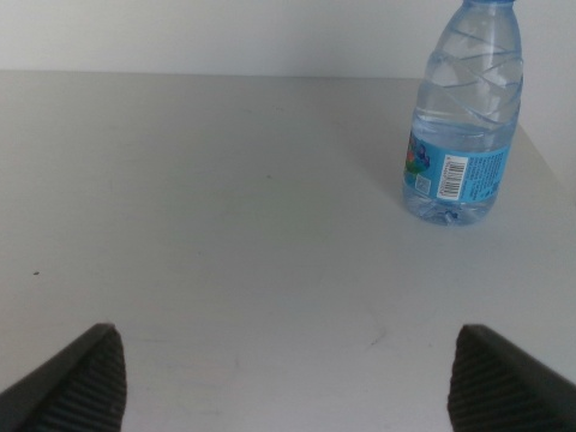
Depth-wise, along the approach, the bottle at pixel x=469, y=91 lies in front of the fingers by 0.23 m.
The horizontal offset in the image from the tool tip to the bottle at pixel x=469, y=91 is 0.12 m right.
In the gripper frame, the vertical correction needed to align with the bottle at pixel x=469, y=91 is 0.03 m up.
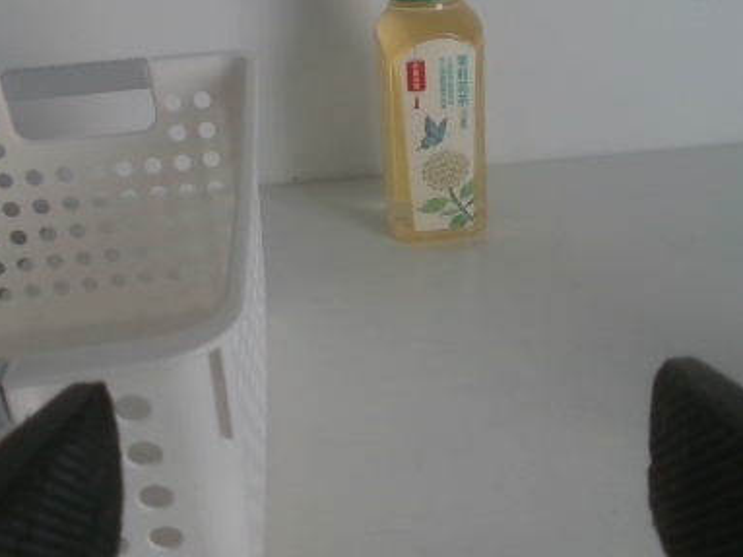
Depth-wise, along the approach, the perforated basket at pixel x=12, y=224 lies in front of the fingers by 0.34 m.
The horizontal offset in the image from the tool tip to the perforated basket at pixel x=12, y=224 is 0.19 m left.
